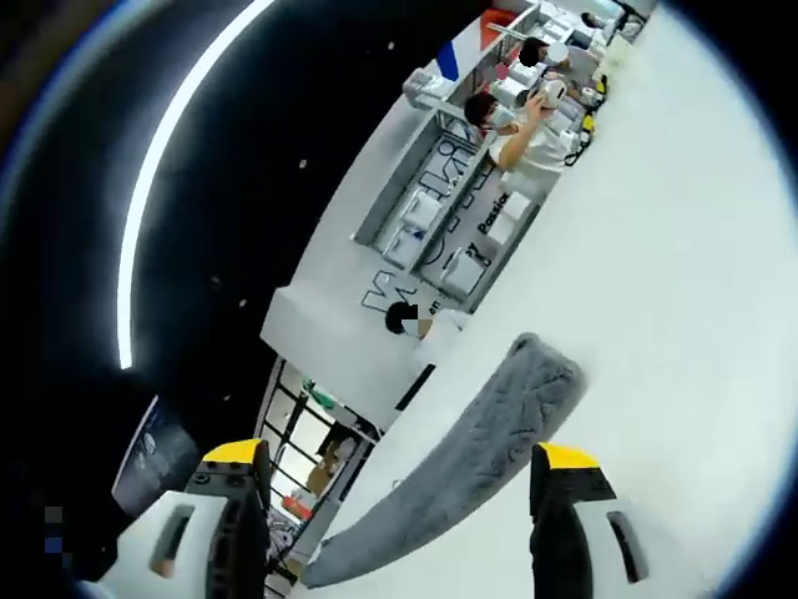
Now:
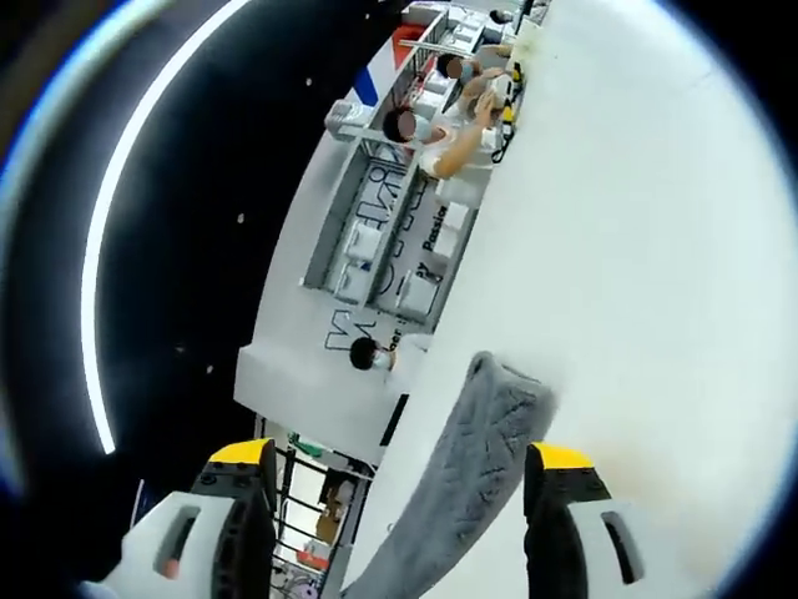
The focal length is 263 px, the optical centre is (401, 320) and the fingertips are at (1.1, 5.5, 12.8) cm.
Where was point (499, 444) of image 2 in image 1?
[535, 407]
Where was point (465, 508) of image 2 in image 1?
[490, 463]
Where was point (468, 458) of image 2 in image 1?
[498, 422]
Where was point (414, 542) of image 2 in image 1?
[425, 494]
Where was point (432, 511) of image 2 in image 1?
[454, 464]
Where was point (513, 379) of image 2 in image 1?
[556, 356]
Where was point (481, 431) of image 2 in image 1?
[518, 397]
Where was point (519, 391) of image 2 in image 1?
[560, 365]
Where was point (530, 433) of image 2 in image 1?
[561, 404]
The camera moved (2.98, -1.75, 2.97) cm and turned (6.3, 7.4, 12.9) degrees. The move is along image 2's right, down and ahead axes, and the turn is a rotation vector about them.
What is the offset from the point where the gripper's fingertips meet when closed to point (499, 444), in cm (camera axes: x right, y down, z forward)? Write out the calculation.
Same point in image 1: (535, 407)
Lens distortion: too large to triangulate
Estimated depth ≈ 15.2 cm
Right of the camera ≈ 6.5 cm
Down from the camera ≈ 8.3 cm
Offset = (right, down, depth) − fingertips = (6.5, 8.3, 15.2) − (1.1, 5.5, 12.8) = (5.4, 2.8, 2.4) cm
Between the fingers? no
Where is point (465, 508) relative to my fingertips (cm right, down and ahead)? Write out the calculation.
Same point in image 1: (490, 463)
Lens distortion: too large to triangulate
Estimated depth ≈ 16.0 cm
Right of the camera ≈ 4.9 cm
Down from the camera ≈ 14.5 cm
Offset = (right, down, depth) − fingertips = (4.9, 14.5, 16.0) − (1.1, 5.5, 12.8) = (3.8, 9.0, 3.2) cm
Between the fingers? no
